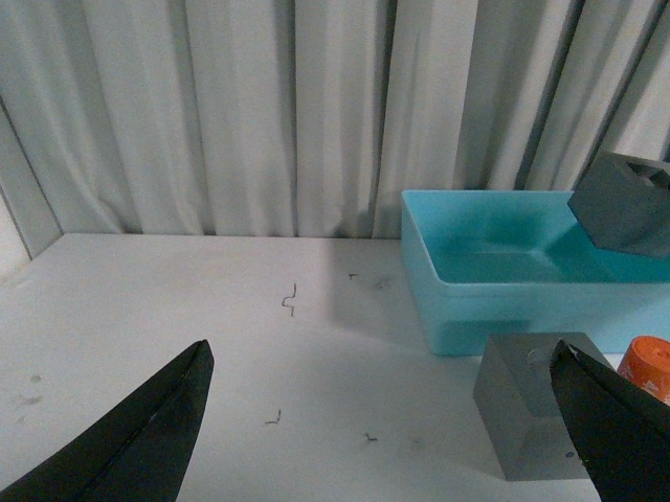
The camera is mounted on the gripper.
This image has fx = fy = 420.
(1) When you look at this picture and think about how far things are from the camera, which would you say is nearer, pixel column 513, row 69 or the orange cylinder at column 649, row 366?
A) the orange cylinder at column 649, row 366 B) pixel column 513, row 69
Solution: A
(2) Of the bench at column 210, row 315 and pixel column 477, row 260, which one is farther from the camera?
A) pixel column 477, row 260 B) the bench at column 210, row 315
Solution: A
(3) From the camera, how far is pixel column 38, row 205?
A) 5.316 metres B) 1.269 metres C) 2.597 metres D) 0.620 metres
Solution: D
(4) What's the camera depth reading for pixel column 36, row 115?
A) 0.181 metres B) 0.380 metres C) 0.550 metres D) 0.263 metres
Solution: C
(5) distance from camera to pixel column 116, row 238?
A) 1.413 metres B) 0.149 metres C) 0.316 metres D) 0.668 metres
Solution: D
(6) Can you tell how far pixel column 330, row 100 is from the camera?
A) 0.543 metres B) 0.827 metres
Solution: A
